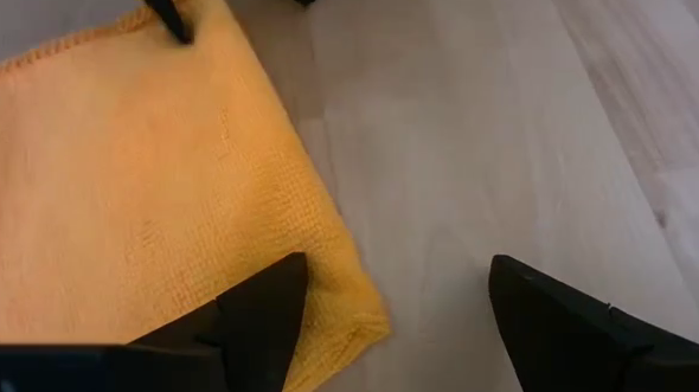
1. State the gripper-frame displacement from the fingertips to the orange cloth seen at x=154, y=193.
I'd say 7.8 cm to the left, 1.8 cm up and 2.0 cm forward.
